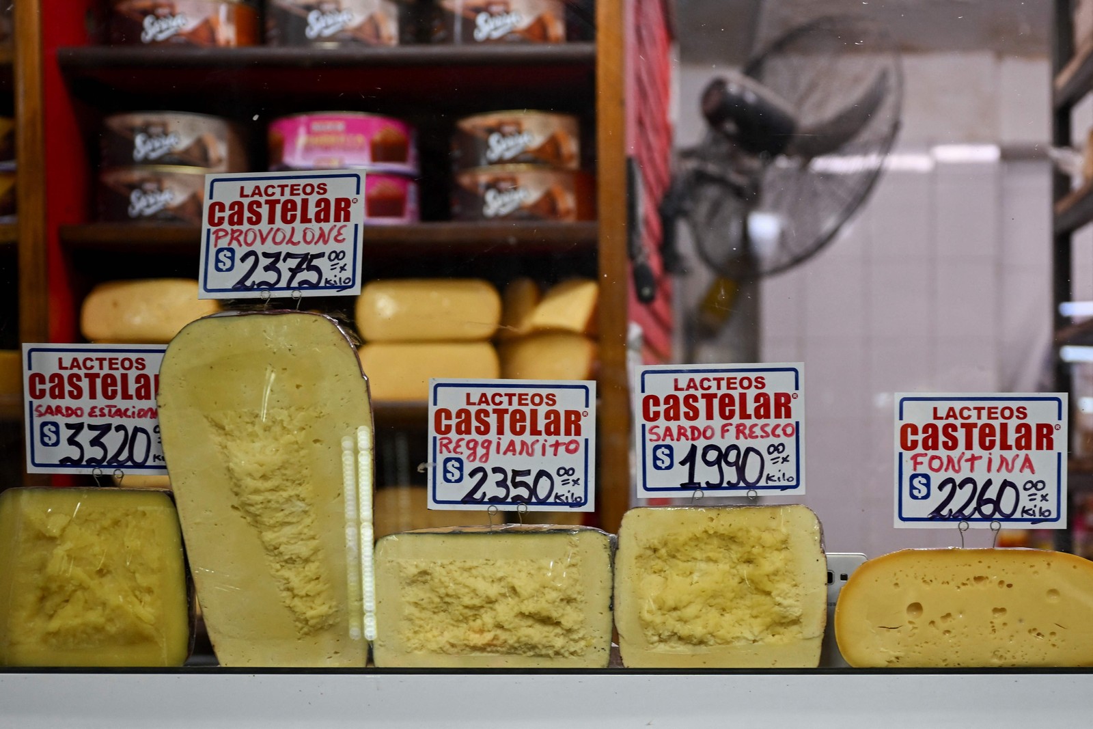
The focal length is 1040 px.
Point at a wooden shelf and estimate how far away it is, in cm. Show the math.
Pixel: (333, 73)
Endpoints: (65, 73), (590, 73)
Size in pixels = 590 − 65 = 525 px
True size ≈ 62.3 cm
Depth = focal length × true size ÷ size in pixels = 1040 × 62.3 ÷ 525 = 123.4 cm
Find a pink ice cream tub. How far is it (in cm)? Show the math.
Pixel: (342, 142)
Endpoints: (269, 139), (417, 145)
Size in pixels = √((417 − 269)² + (145 − 139)²) = 148 px
True size ≈ 17.4 cm
Depth = focal length × true size ÷ size in pixels = 1040 × 17.4 ÷ 148 = 122.3 cm
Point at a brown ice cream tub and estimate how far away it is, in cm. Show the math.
Pixel: (173, 141)
Endpoints: (102, 136), (245, 145)
Size in pixels = √((245 − 102)² + (145 − 136)²) = 143 px
True size ≈ 17.1 cm
Depth = focal length × true size ÷ size in pixels = 1040 × 17.1 ÷ 143 = 124.4 cm
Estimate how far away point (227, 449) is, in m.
1.060
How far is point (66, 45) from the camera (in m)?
1.295
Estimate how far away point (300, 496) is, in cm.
105.8
